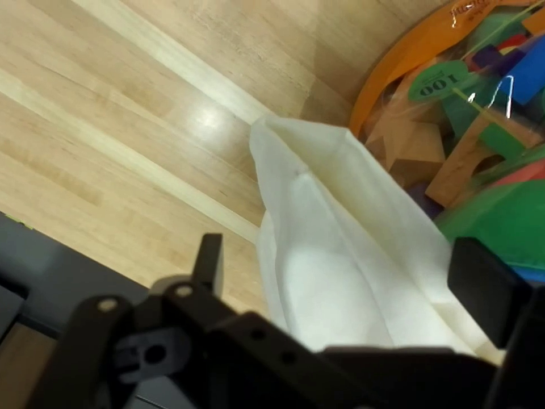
From the camera, pixel <541, 64> is more distant than the white cloth at <335, 245> by 3.0 in.
Depth-wise, pixel <217, 128> exceeds pixel <45, 381> by 13.4 in.
The actual distance between pixel <527, 97> and the white cloth at <335, 245> is close to 6.6 in.
Comparing pixel <527, 97> with pixel <464, 269>, the object at greater depth is pixel <527, 97>.
